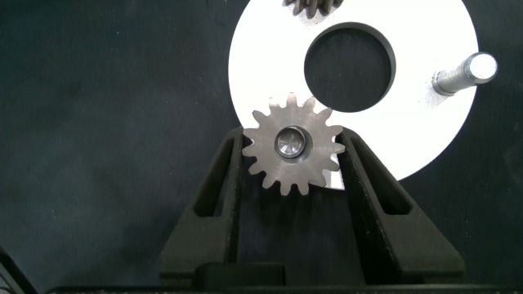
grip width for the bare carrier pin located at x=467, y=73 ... 12 millimetres
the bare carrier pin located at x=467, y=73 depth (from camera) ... 120 millimetres
